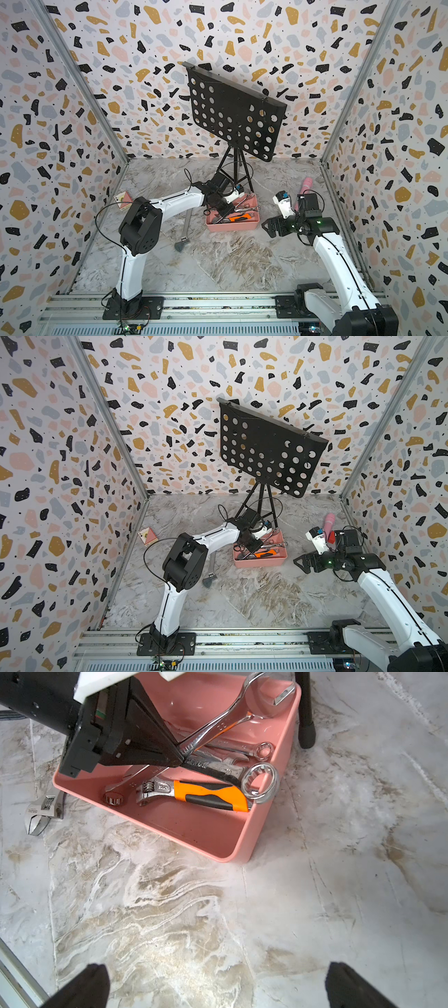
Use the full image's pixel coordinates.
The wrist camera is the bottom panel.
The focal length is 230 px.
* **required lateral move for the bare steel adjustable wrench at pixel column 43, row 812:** left
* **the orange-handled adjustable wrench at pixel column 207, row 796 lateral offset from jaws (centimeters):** 1.6 to the left
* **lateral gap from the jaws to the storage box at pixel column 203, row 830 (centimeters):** 2.0 to the left
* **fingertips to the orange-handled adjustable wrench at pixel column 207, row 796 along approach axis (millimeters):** 204
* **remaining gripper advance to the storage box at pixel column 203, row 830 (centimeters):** 19.4
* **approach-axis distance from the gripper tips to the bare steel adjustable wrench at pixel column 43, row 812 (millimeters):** 277
